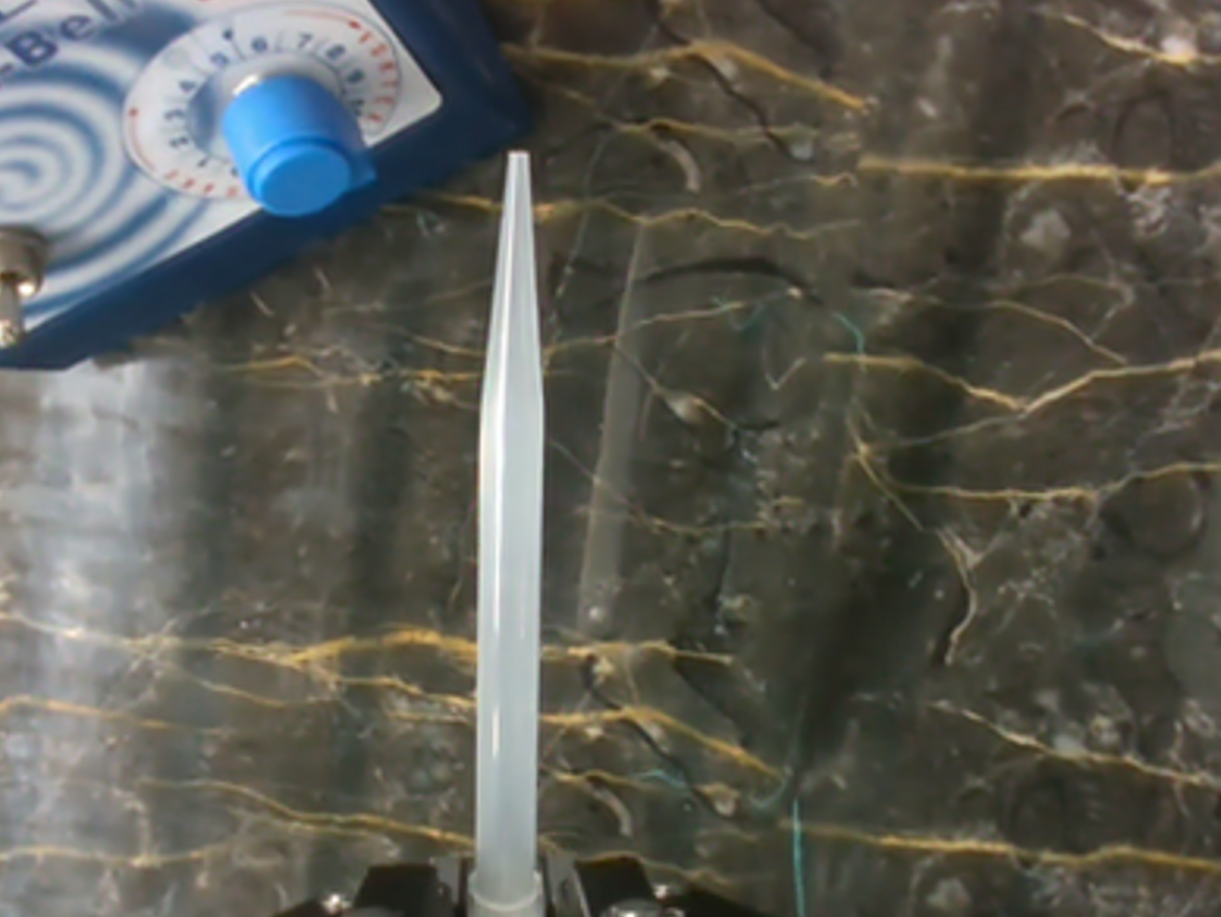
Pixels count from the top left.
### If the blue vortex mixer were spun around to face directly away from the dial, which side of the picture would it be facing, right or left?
left

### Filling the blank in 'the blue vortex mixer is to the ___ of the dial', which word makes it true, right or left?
left

